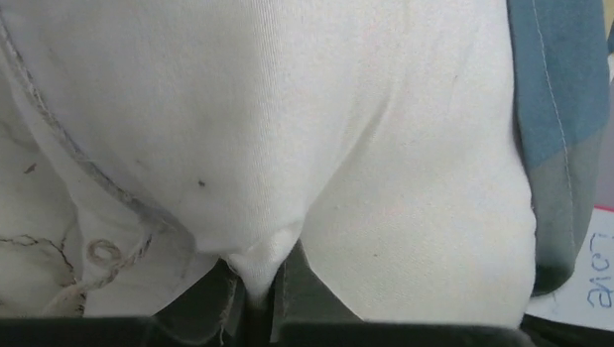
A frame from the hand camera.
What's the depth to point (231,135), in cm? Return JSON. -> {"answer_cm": 11.0}
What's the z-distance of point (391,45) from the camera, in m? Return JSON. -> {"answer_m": 0.152}
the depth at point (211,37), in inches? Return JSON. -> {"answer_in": 4.3}
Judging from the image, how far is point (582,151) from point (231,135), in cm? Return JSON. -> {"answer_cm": 18.0}
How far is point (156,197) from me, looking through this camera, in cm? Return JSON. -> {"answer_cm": 11.7}
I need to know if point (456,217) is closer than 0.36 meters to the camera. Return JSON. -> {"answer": true}
